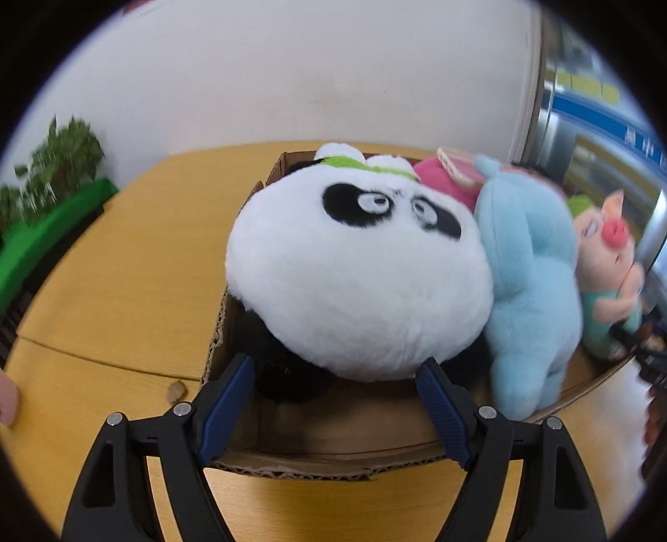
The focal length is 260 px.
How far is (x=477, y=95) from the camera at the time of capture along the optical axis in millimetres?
595

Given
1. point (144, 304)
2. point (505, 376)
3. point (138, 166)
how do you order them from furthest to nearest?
point (138, 166) > point (144, 304) > point (505, 376)

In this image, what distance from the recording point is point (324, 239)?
10.5 centimetres

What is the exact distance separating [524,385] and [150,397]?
0.867 ft

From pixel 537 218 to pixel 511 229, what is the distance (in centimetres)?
4.0

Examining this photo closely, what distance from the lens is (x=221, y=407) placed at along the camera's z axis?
0.076 metres

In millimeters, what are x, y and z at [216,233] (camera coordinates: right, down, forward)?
(-157, -72, 311)

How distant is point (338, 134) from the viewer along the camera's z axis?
721 mm

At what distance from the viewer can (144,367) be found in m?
0.170

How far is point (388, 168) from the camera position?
18.8 cm

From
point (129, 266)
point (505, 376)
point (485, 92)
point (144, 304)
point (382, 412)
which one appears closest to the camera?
point (505, 376)

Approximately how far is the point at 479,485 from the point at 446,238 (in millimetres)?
104

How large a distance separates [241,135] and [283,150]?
20.7 centimetres

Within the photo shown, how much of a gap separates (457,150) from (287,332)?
37.23 inches

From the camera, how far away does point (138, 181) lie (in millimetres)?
515

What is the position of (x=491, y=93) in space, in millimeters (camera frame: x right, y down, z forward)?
(555, -687, 579)

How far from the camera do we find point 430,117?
0.676 meters

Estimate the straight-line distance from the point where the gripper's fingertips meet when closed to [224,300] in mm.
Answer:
66

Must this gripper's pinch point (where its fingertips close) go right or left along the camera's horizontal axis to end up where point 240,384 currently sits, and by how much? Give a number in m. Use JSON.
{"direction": "left", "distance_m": 0.038}

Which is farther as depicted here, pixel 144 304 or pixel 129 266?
pixel 129 266

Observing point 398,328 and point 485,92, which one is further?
point 485,92

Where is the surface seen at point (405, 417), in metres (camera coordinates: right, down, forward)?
(0.049, 0.090, 0.158)

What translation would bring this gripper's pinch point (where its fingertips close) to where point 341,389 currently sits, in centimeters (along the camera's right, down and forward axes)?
(0.5, 3.7, 4.1)

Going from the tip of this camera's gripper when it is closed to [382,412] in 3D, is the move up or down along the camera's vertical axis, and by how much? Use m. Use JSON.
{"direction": "down", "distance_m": 0.051}

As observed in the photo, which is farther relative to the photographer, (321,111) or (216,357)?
(321,111)

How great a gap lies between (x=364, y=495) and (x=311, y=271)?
0.143 m

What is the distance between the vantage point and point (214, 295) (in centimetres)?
23.4
